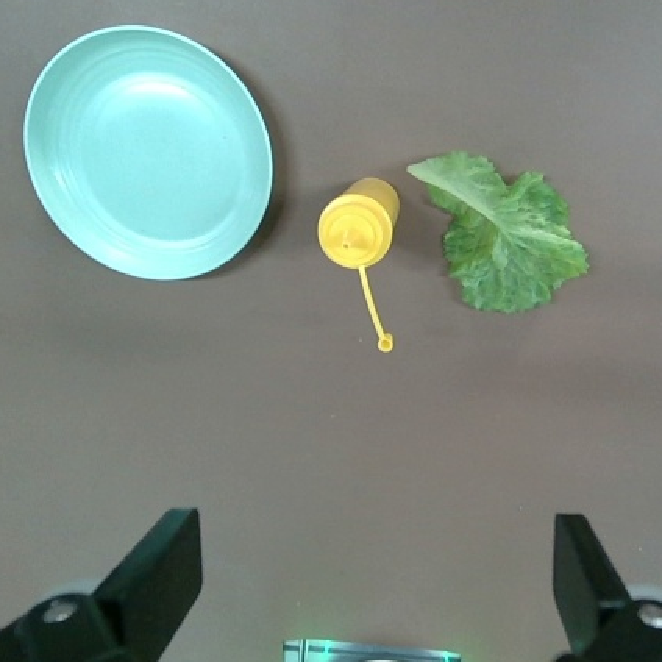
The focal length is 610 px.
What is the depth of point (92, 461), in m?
0.596
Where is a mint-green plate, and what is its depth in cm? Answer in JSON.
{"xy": [145, 139], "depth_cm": 49.9}
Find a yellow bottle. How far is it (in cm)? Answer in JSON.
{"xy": [358, 222], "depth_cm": 37.1}
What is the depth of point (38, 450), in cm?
59.3
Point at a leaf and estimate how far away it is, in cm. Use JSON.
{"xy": [509, 249], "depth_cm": 51.0}
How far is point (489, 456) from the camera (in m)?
0.590
